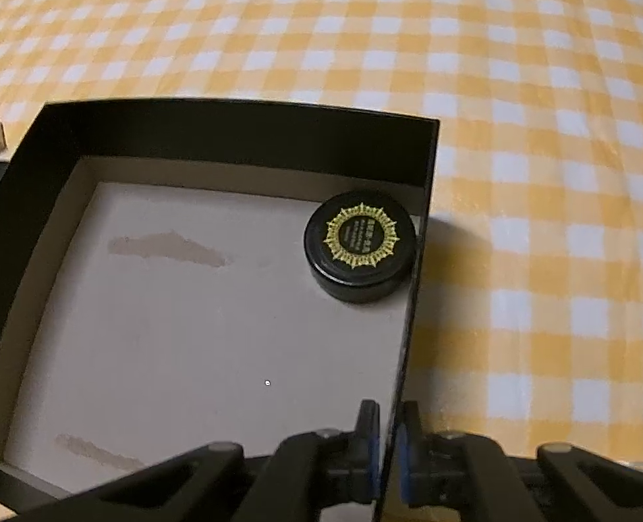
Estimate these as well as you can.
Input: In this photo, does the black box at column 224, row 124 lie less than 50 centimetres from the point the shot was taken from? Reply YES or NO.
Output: YES.
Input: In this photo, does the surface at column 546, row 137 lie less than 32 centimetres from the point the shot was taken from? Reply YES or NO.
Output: YES.
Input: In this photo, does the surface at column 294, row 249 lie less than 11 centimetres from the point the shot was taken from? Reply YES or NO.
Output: NO.
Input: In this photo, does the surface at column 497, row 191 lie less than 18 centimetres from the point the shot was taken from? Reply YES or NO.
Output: NO.
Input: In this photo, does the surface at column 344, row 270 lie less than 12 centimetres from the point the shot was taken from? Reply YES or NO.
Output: NO.
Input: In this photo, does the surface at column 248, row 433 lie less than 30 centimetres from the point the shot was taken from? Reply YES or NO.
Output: YES.
